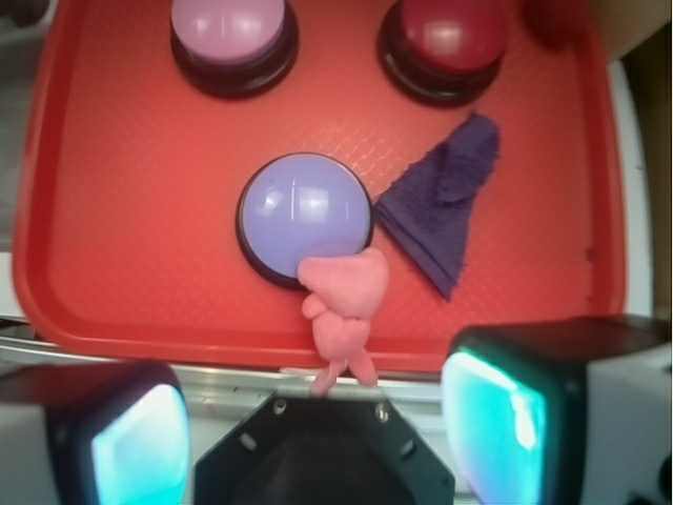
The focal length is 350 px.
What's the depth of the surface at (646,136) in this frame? The surface at (646,136) is at a depth of 0.251 m.
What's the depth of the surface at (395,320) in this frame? The surface at (395,320) is at a depth of 0.226 m.
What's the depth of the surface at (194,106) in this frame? The surface at (194,106) is at a depth of 0.230 m.
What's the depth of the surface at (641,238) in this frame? The surface at (641,238) is at a depth of 0.244 m.
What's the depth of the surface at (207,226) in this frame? The surface at (207,226) is at a depth of 0.224 m.
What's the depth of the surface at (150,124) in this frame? The surface at (150,124) is at a depth of 0.228 m.
